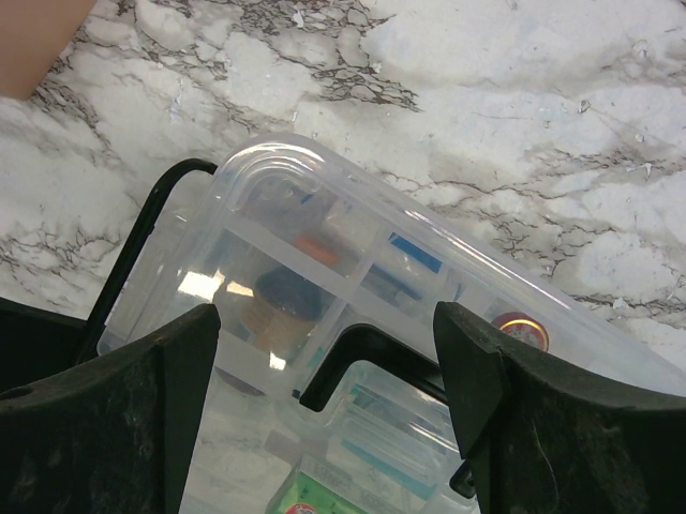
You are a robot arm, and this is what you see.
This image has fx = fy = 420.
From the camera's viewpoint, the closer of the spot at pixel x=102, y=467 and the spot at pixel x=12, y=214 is the spot at pixel x=102, y=467.
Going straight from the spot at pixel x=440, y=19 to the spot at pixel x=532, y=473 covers 256 mm.
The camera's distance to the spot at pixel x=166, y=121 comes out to 268 mm.
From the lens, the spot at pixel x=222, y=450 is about 315 mm away.
